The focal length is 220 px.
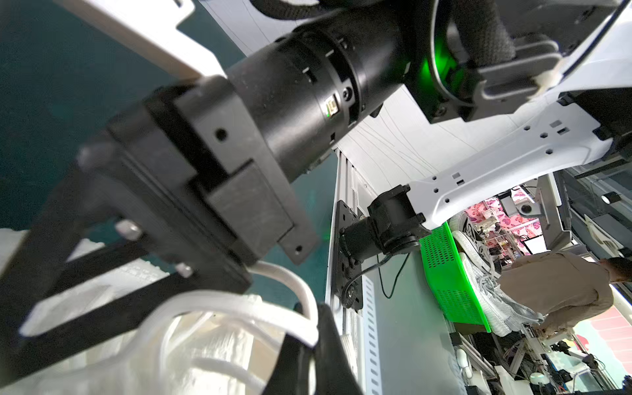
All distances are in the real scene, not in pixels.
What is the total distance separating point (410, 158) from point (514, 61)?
1.915 feet

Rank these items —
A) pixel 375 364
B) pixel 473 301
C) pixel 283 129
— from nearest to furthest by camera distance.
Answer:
pixel 283 129 < pixel 375 364 < pixel 473 301

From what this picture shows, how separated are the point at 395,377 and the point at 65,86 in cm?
52.6

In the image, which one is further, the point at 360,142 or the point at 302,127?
the point at 360,142

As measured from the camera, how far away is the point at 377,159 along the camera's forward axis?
0.665m

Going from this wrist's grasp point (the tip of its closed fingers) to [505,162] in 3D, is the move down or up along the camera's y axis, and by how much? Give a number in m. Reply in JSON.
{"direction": "up", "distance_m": 0.085}

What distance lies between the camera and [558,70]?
0.107 m

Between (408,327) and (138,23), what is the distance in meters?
0.561

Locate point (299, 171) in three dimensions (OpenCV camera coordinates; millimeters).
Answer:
(-7, -9, 108)

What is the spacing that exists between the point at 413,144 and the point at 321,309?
0.628 m

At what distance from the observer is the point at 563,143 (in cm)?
24.5

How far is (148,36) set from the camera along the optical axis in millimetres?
63

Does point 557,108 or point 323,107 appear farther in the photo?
point 557,108

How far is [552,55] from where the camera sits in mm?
100

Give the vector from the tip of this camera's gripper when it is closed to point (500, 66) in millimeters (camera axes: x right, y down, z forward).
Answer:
(86, -104, 6)

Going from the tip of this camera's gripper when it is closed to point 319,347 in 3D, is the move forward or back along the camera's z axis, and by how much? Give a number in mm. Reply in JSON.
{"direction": "back", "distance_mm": 25}

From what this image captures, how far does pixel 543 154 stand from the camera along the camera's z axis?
0.835ft

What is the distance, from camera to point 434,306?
25.09 inches

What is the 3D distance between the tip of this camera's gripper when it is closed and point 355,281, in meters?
0.295

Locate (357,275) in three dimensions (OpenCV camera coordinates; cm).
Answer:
(7.5, 13.1, 37.0)

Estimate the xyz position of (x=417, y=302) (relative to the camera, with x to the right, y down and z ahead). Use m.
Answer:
(0.267, 0.262, 0.560)

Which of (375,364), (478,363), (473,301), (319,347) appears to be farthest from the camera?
(478,363)

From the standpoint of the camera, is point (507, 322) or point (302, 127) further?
point (507, 322)

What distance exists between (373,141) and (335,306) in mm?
448

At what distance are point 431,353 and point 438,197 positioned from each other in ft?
1.228

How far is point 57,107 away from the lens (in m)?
0.181

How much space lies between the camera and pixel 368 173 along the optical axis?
27.49 inches
